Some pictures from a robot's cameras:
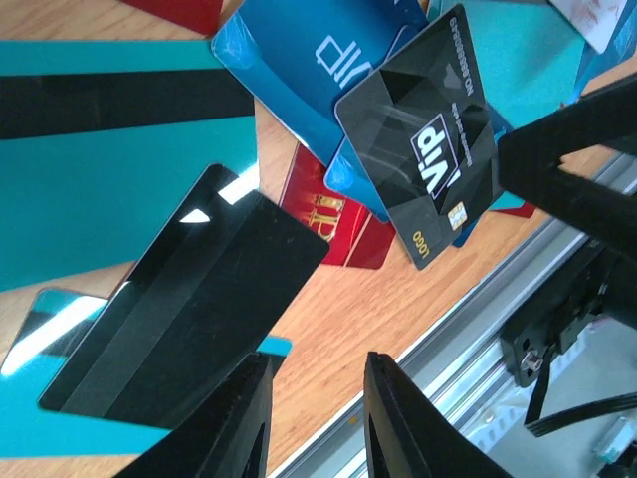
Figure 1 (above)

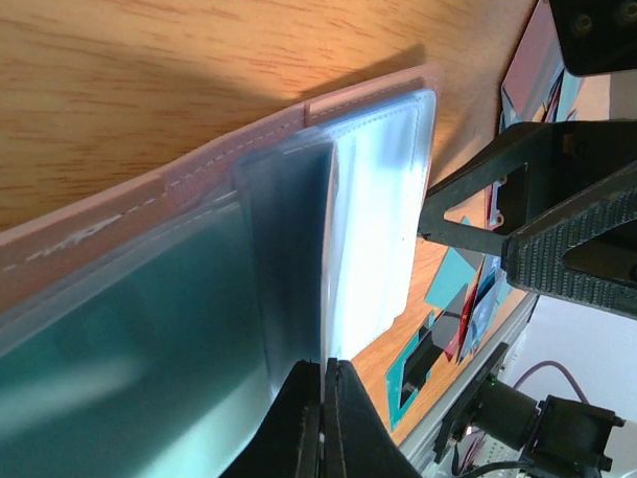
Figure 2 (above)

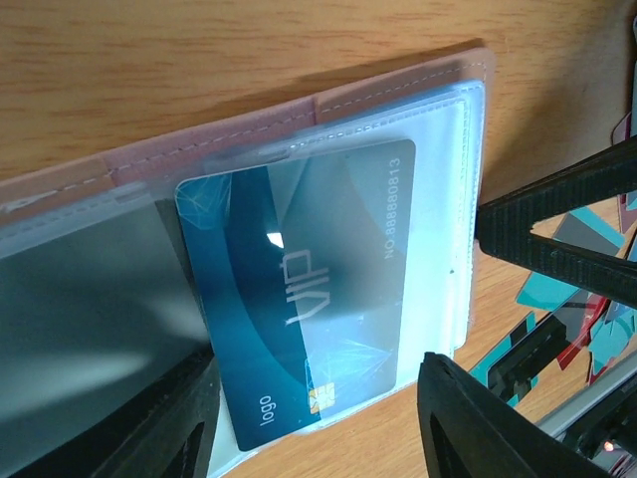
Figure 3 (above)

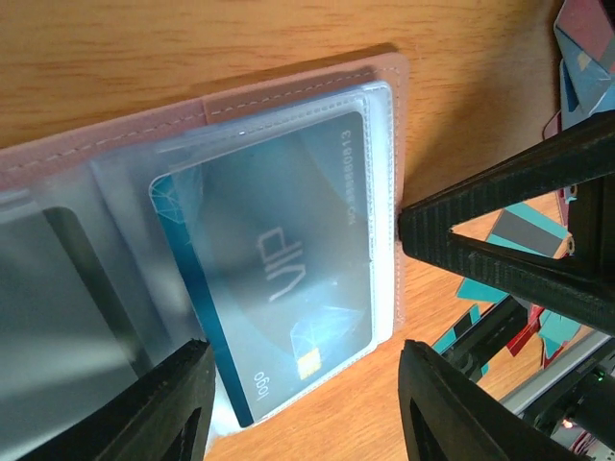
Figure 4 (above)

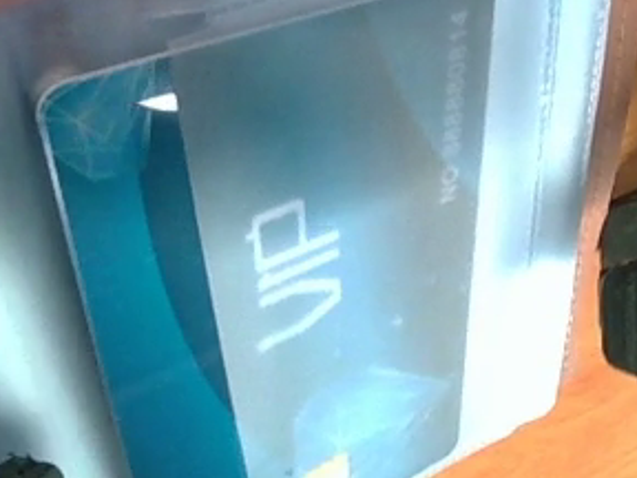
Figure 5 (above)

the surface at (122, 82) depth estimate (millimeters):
86
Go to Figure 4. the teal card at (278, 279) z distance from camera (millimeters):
102
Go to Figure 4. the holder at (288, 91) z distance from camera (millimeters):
92
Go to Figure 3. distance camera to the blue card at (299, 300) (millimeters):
98
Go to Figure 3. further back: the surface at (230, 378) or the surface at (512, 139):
surface at (512, 139)
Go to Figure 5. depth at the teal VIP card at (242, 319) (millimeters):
107
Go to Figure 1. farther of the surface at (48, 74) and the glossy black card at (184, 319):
glossy black card at (184, 319)
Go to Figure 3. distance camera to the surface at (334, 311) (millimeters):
106
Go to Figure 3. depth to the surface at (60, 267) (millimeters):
72
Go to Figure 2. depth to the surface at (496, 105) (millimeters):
206
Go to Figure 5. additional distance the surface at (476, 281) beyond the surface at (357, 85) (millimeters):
31
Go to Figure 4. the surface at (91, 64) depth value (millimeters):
69
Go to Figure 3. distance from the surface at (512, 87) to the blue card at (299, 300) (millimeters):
92
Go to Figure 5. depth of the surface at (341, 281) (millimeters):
114
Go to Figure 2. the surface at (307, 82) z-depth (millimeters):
98
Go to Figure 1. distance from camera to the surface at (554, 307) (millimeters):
236
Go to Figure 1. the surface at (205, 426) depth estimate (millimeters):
60
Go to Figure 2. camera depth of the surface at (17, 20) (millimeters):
53
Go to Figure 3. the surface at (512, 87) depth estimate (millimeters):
120
